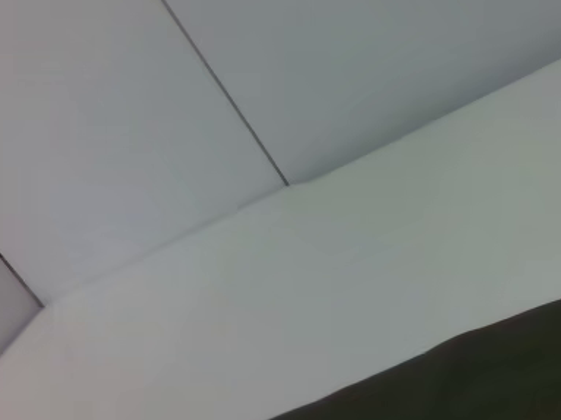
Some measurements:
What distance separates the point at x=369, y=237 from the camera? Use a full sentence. The point at x=369, y=237 has a depth from the camera of 76.1 cm.
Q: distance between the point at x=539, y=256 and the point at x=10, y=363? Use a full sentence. A string stretched from the point at x=539, y=256 to the point at x=10, y=363 would measure 74.9 cm.
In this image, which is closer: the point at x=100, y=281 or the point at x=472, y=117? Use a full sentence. Looking at the point at x=100, y=281 and the point at x=472, y=117, the camera sits closer to the point at x=472, y=117.
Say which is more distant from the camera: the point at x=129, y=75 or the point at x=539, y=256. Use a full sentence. Of the point at x=129, y=75 and the point at x=539, y=256, the camera is farther from the point at x=129, y=75.
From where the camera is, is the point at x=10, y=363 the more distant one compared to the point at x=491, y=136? Yes
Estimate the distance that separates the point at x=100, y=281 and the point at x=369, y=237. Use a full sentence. The distance of the point at x=100, y=281 from the point at x=369, y=237 is about 52.9 cm.
